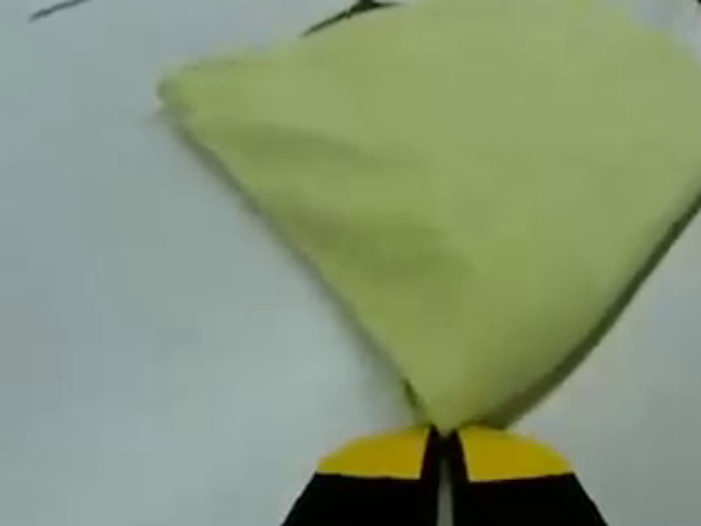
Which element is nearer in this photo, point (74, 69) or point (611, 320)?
point (611, 320)

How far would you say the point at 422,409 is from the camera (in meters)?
0.13

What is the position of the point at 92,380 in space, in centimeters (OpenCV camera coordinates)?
(-8.3, 3.7, 13.0)

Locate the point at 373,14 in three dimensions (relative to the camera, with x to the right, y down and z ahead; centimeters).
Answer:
(0.9, -14.6, 25.2)

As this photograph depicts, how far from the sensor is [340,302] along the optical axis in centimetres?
15.3

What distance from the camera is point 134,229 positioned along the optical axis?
163 millimetres

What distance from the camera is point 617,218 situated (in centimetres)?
17.3

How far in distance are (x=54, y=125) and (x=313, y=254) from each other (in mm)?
154

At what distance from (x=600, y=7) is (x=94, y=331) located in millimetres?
408

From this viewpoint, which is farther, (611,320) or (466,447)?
(611,320)

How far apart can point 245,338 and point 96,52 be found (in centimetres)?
20.7

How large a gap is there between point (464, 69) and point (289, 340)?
0.17 metres

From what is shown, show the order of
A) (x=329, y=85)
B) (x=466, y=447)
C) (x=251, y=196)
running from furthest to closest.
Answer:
(x=329, y=85) > (x=251, y=196) > (x=466, y=447)

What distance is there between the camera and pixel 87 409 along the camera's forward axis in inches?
4.90

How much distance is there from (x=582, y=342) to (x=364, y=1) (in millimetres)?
243

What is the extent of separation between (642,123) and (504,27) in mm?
105

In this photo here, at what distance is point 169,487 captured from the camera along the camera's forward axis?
115 millimetres

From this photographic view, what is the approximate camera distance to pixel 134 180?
0.578 ft

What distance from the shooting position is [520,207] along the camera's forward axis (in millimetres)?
171

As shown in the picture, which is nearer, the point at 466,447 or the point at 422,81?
the point at 466,447

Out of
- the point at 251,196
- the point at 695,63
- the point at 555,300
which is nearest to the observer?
the point at 555,300

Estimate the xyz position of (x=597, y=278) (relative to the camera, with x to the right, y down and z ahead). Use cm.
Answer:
(9.0, 0.7, 15.5)

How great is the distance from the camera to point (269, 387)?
0.444 ft
